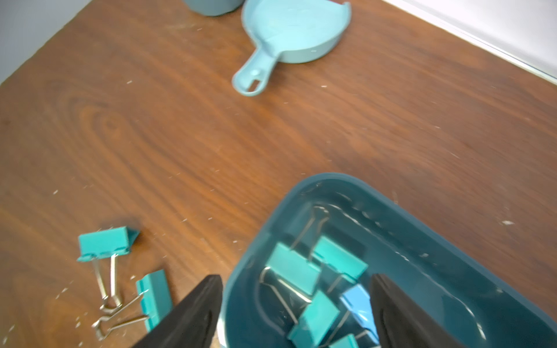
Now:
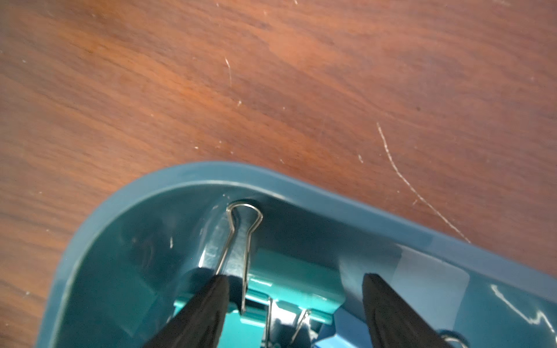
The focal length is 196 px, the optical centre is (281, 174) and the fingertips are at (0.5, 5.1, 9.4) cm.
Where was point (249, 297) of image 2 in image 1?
[313, 255]
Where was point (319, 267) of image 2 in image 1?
[352, 255]
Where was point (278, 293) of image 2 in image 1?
[329, 259]
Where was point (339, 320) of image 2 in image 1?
[358, 285]
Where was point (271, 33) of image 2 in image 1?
[351, 137]
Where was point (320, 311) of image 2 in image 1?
[349, 275]
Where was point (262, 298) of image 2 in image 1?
[320, 258]
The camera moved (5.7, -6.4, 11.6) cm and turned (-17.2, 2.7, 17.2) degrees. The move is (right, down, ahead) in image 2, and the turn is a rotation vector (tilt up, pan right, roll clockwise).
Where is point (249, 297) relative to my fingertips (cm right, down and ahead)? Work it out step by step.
Match in image 1: (313, 255)
Lens distortion: small
Corrected for the turn = (313, 255) rotated by (17.2, -2.7, -17.2) degrees = (314, 182)
Shift in y = 182 - 297 = -115 px
Pixels from centre = 182 - 174 = 8 px
Depth = (focal length · move down - pixels from centre · move ahead) / shift = (196 · (-6.4) - 8 · 11.6) / (-115) = (-1254.4 - 92.8) / (-115) = -1347.2 / (-115) = 11.7 cm
Right of the camera ≈ -2.0 cm
Down from the camera ≈ 6.9 cm
Offset = (right, down, depth) - fingertips = (-2.0, 6.9, 11.7) - (0.5, 5.1, 9.4) = (-2.5, 1.8, 2.3) cm
If I closed now, would that point be between the fingertips? no
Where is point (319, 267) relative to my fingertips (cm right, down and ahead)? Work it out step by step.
Match in image 1: (352, 255)
Lens distortion: small
Corrected for the turn = (352, 255) rotated by (17.2, -2.7, -17.2) degrees = (349, 171)
Shift in y = 171 - 267 = -96 px
Pixels from centre = 171 - 174 = -3 px
Depth = (focal length · move down - pixels from centre · move ahead) / shift = (196 · (-6.4) - (-3) · 11.6) / (-96) = (-1254.4 - (-34.8)) / (-96) = -1219.6 / (-96) = 12.7 cm
Right of the camera ≈ 2.4 cm
Down from the camera ≈ 5.6 cm
Offset = (right, down, depth) - fingertips = (2.4, 5.6, 12.7) - (0.5, 5.1, 9.4) = (1.9, 0.5, 3.3) cm
If I closed now, would that point be between the fingertips? no
